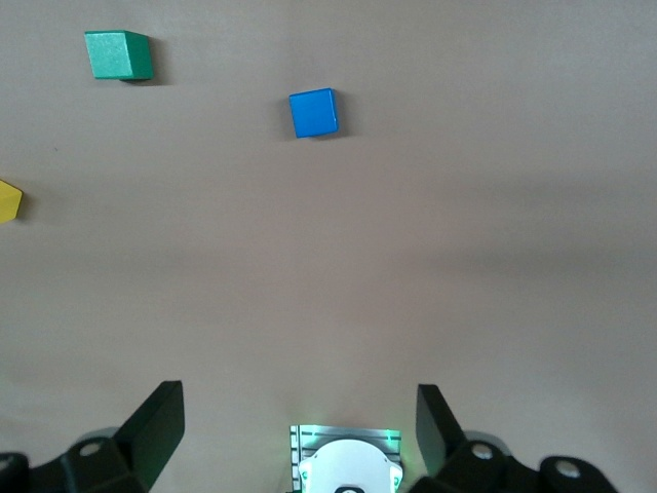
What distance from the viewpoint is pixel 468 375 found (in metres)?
0.634

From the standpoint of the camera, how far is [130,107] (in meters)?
0.518

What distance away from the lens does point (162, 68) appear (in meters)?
0.497

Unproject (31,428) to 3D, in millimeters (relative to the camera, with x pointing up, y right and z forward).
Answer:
(-343, -570, 749)

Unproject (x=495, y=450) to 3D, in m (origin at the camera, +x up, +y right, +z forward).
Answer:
(-0.054, 0.044, 0.105)

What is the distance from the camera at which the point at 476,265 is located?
1.850 feet

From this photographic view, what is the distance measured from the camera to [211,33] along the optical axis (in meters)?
0.479

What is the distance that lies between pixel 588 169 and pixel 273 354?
0.524 m

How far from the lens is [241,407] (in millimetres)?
692

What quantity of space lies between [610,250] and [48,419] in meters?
0.988

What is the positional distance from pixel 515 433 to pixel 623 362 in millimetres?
207

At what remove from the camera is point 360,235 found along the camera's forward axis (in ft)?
1.837

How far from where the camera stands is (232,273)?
0.597 meters

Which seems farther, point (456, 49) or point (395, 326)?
point (395, 326)

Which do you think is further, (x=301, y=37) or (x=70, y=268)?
(x=70, y=268)

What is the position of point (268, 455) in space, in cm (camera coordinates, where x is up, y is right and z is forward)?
(-38.3, -11.6, 73.0)

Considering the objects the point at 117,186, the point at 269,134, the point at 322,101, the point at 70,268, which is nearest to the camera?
the point at 322,101

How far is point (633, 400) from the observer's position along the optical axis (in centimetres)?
62.8

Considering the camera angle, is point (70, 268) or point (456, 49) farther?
point (70, 268)

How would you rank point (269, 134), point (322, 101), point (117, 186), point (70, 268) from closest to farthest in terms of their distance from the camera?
point (322, 101), point (269, 134), point (117, 186), point (70, 268)

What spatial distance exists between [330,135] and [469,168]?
0.187m

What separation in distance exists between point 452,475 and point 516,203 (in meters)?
0.497

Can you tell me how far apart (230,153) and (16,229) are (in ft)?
1.187
